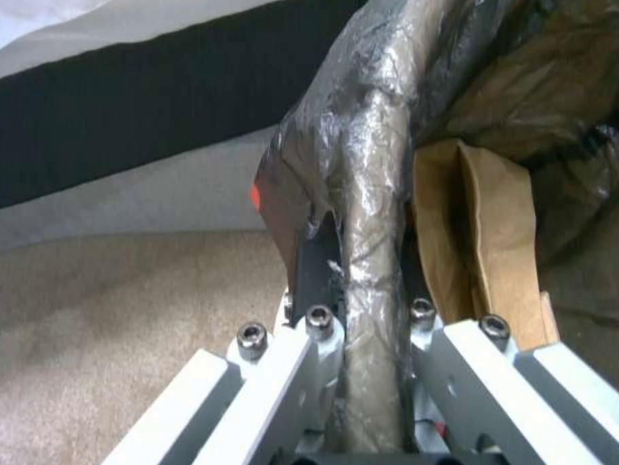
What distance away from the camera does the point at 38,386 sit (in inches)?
19.90

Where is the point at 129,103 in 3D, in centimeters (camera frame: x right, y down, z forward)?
(-18.5, -9.9, 33.3)

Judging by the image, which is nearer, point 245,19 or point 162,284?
point 245,19

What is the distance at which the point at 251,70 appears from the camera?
35.7cm

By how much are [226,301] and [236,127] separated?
0.241 metres

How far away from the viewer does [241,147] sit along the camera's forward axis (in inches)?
17.05

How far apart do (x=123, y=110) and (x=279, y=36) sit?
172 mm

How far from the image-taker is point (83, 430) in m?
0.485

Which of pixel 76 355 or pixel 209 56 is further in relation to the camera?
pixel 76 355

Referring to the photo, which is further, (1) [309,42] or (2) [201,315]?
(2) [201,315]

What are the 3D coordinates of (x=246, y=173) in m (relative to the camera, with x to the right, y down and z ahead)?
(-0.091, -0.063, 0.473)

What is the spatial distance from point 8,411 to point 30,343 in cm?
7.9

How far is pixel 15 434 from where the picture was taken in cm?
48.1

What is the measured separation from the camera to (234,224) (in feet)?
1.853

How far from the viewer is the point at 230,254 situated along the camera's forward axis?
0.579 metres

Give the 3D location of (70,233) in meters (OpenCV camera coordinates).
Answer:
(-0.425, 0.001, 0.573)

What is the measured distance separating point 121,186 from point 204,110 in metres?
0.203

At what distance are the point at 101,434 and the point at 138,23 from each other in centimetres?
44.6

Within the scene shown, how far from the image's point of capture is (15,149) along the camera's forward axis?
0.326 m

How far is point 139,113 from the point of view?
13.60 inches

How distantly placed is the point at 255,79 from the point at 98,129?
6.70 inches
